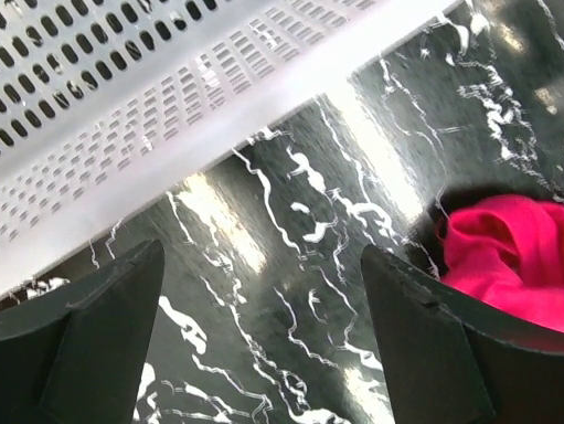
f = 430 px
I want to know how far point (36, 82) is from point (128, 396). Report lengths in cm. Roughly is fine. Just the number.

19

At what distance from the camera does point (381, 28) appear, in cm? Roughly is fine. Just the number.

14

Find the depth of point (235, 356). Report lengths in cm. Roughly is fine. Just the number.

30

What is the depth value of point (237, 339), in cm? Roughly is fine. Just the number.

30

